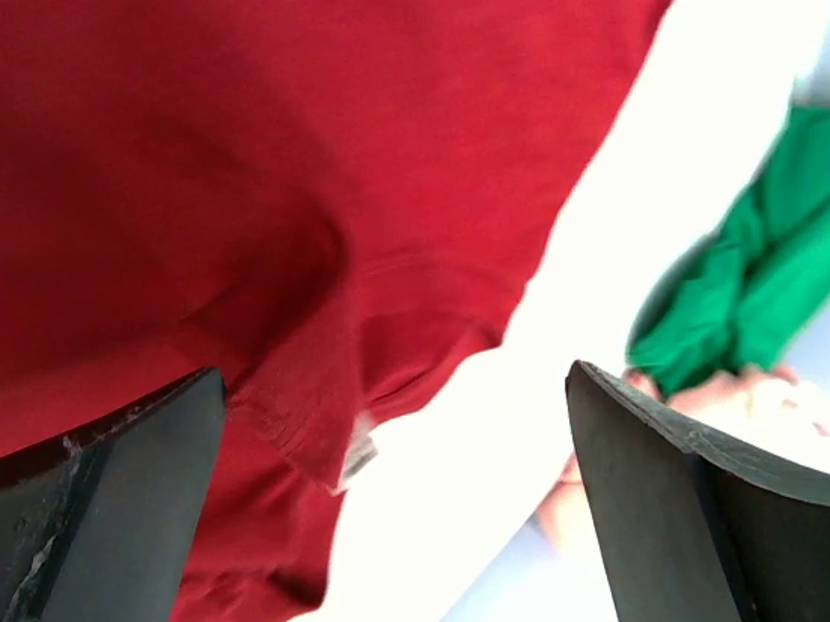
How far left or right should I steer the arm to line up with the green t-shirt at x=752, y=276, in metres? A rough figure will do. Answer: 0.23 m to the right or so.
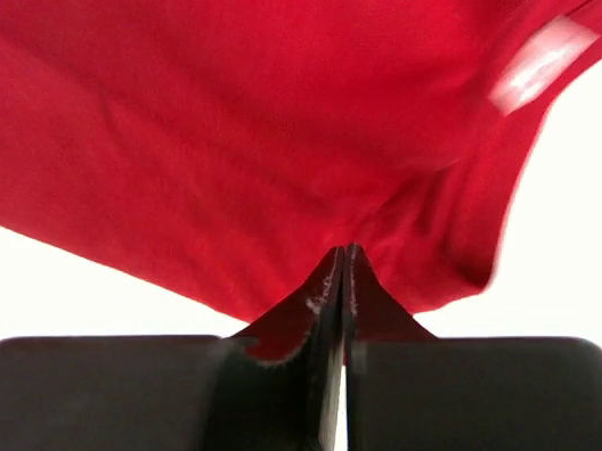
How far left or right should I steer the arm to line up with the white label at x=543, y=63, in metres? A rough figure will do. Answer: 0.07 m to the right or so.
